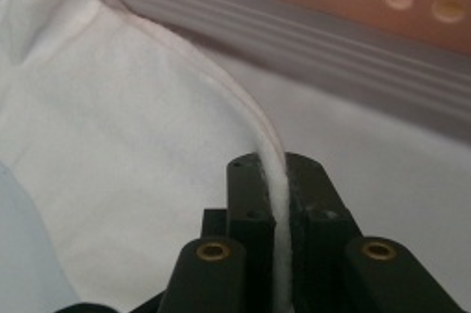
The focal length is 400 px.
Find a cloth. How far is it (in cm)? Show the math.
Location: (115, 119)
Opposite edges: (31, 198), (165, 30)
Size in pixels = √((165 − 31)² + (198 − 30)²) = 215 px
Physical size ≈ 8.6 cm
Depth = focal length × physical size ÷ size in pixels = 400 × 8.6 ÷ 215 = 16.0 cm
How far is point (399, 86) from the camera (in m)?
0.141
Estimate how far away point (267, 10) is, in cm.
16.4
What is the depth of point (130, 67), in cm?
15.3
